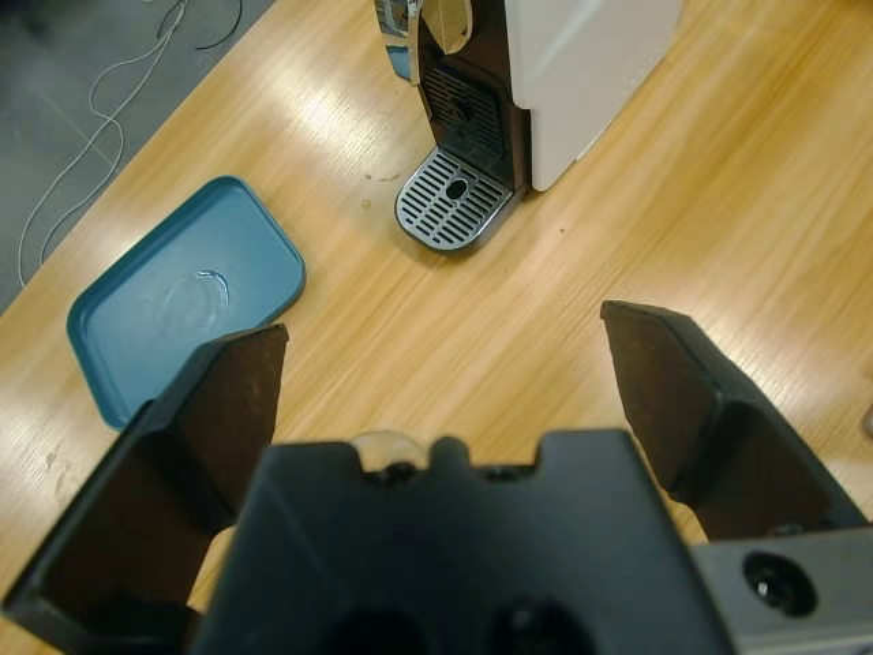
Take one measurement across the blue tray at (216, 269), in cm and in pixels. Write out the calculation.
Real size ≈ 24.0 cm
Endpoints: (84, 370), (274, 224)
Size in pixels = √((274 - 84)² + (370 - 224)²) = 240 px
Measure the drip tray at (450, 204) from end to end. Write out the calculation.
Real size ≈ 7.6 cm
Endpoints: (432, 249), (473, 168)
Size in pixels = √((473 - 432)² + (249 - 168)²) = 91 px
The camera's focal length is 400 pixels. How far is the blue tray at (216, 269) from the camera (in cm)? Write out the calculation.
Distance from the camera = focal length · real size / size in pixels = 400 · 24.0 / 240 = 40.0 cm
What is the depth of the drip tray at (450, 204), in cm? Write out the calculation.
Distance from the camera = focal length · real size / size in pixels = 400 · 7.6 / 91 = 33.4 cm
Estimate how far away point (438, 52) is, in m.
0.230
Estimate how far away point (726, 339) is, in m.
0.288
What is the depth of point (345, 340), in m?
0.352
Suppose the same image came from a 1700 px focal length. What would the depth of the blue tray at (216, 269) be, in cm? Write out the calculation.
Distance from the camera = focal length · real size / size in pixels = 1700 · 24.0 / 240 = 170.0 cm
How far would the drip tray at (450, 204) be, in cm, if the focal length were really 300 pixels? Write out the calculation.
Distance from the camera = focal length · real size / size in pixels = 300 · 7.6 / 91 = 25.1 cm
